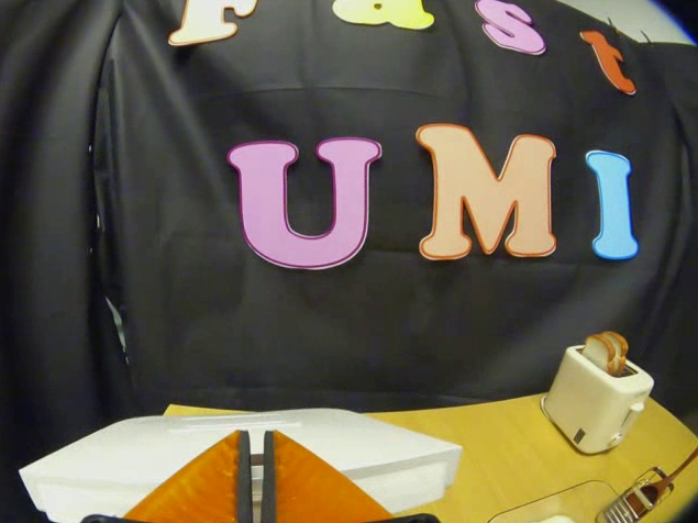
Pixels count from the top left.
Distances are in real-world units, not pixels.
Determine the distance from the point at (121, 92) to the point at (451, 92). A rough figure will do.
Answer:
67cm
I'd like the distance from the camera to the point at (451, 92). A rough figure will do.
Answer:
62cm
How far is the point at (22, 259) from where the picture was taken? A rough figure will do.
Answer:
40cm
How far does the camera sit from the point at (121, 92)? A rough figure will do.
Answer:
54cm
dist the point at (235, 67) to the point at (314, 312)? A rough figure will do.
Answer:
60cm
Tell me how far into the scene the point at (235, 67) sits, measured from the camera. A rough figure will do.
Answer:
60cm
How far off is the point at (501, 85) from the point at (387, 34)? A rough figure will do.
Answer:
26cm
